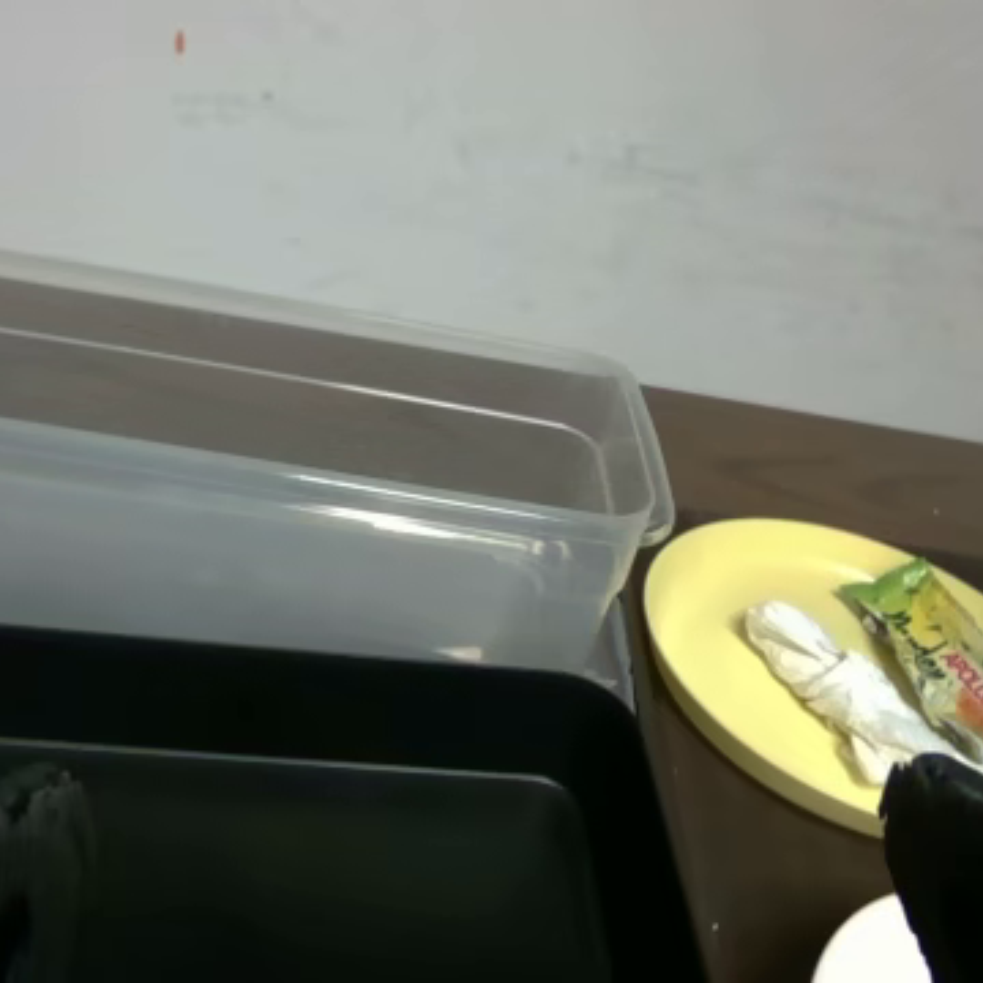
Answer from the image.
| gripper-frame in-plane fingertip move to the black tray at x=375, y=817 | left: 3 cm, down: 15 cm |
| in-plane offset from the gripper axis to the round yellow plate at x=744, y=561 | right: 12 cm, down: 14 cm |
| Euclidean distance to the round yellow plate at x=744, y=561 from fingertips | 35 cm |
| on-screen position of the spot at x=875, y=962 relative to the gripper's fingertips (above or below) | below |
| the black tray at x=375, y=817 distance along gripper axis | 14 cm |
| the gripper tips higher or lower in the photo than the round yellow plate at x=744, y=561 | lower |
